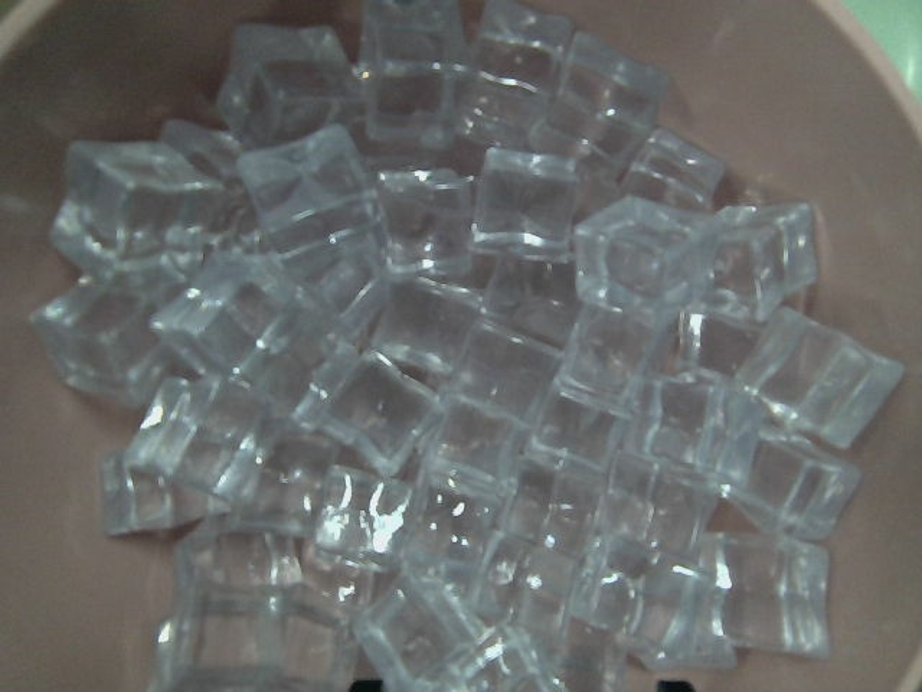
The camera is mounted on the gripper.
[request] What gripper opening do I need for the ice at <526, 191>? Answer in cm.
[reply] 2.3 centimetres
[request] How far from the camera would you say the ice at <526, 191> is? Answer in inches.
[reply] 6.1 inches
